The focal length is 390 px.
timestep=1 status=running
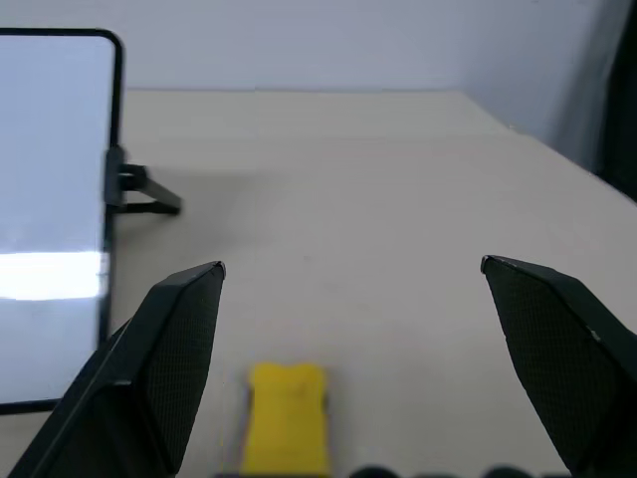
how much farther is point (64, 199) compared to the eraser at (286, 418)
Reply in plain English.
Around 2.8cm, I think.
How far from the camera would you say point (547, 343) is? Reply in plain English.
Roughly 7.5cm from the viewpoint.
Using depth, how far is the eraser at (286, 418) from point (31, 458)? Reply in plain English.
The distance is about 12.6cm.
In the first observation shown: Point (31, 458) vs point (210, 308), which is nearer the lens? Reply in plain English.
Point (31, 458) is closer.
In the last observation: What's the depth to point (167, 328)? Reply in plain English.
I'd say 6.6cm.
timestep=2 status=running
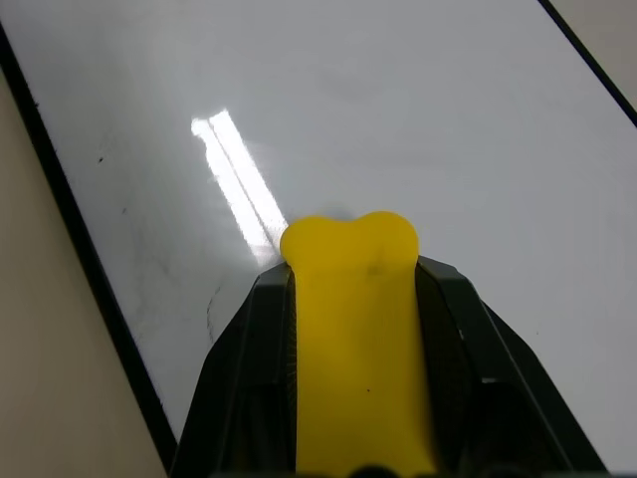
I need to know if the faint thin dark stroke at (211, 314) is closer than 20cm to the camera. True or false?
true
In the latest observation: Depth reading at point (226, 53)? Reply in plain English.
I'd estimate 12.7cm.
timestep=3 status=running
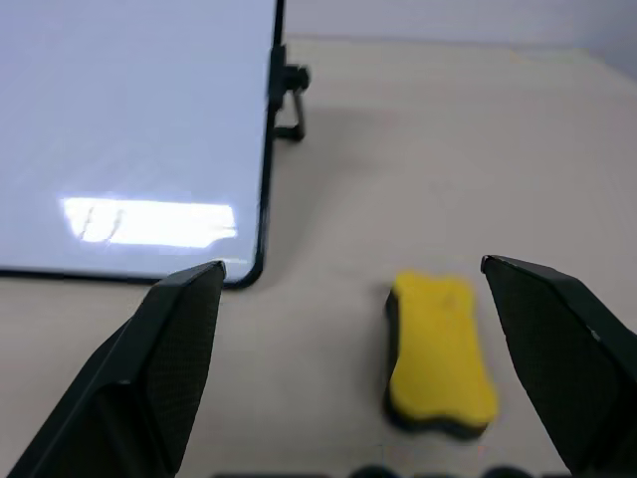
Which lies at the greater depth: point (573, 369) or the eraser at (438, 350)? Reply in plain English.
Looks like the eraser at (438, 350).
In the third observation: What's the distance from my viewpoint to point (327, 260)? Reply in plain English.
Approximately 23.2cm.
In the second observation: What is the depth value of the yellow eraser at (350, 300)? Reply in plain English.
It's roughly 8.8cm from the lens.
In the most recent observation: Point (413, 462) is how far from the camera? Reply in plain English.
It's roughly 15.7cm from the lens.
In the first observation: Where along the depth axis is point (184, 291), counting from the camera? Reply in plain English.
It's 7.5cm away.
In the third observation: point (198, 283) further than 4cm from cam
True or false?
true
